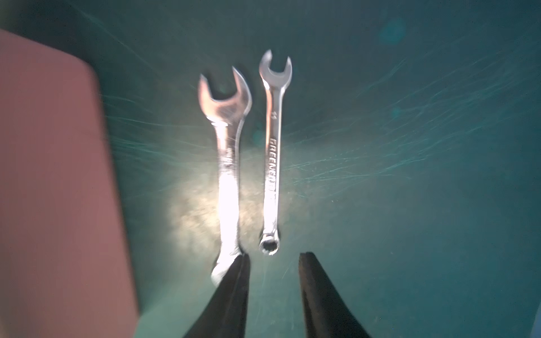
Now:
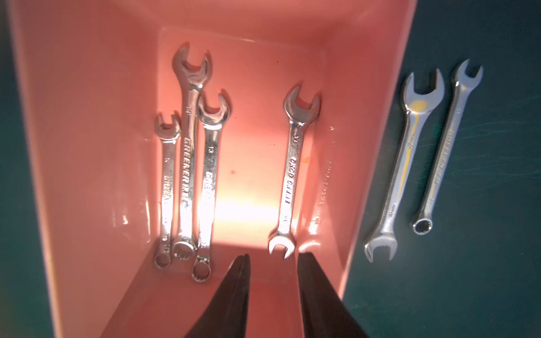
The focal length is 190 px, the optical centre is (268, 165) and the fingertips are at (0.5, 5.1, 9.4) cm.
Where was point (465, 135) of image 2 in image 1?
[297, 139]
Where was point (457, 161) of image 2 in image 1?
[296, 169]
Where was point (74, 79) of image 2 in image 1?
out of view
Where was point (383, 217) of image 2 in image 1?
[220, 242]
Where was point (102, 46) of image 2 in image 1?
out of view
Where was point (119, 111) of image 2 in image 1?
out of view
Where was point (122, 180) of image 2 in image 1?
out of view
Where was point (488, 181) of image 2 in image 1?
[336, 187]
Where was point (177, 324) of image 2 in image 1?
out of view
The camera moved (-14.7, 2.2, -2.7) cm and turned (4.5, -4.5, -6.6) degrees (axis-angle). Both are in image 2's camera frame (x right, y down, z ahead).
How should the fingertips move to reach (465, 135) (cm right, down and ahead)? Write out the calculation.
In image 1: (297, 139)
Lens distortion: small
Corrected for the turn = (297, 139) rotated by (-4.5, 4.5, 6.6) degrees = (314, 158)
Parallax in x = 314 - 465 = -151 px
Pixels from centre = 314 - 268 = 46 px
Depth = (focal length × move right - pixels from centre × move ahead) / parallax = (190 × (-14.7) - 46 × (-2.7)) / (-151) = (-2793 - (-124.2)) / (-151) = -2668.8 / (-151) = 17.7 cm
Right of the camera ≈ 18.4 cm
Down from the camera ≈ -2.6 cm
Offset = (right, down, depth) - fingertips = (18.4, -2.6, 17.7) - (0.5, 5.1, 9.4) = (17.9, -7.7, 8.3) cm
Between the fingers? no
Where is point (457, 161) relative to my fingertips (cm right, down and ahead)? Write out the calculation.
In image 1: (296, 169)
Lens distortion: small
Corrected for the turn = (296, 169) rotated by (-4.5, 4.5, 6.6) degrees = (310, 188)
Parallax in x = 310 - 457 = -147 px
Pixels from centre = 310 - 268 = 42 px
Depth = (focal length × move right - pixels from centre × move ahead) / parallax = (190 × (-14.7) - 42 × (-2.7)) / (-147) = (-2793 - (-113.4)) / (-147) = -2679.6 / (-147) = 18.2 cm
Right of the camera = (x - centre x) × depth / focal length = (457 - 268) × 18.2 / 190 = 18.1 cm
Down from the camera = (y - centre y) × depth / focal length = (161 - 165) × 18.2 / 190 = -0.4 cm
Offset = (right, down, depth) - fingertips = (18.1, -0.4, 18.2) - (0.5, 5.1, 9.4) = (17.6, -5.5, 8.8) cm
Between the fingers? no
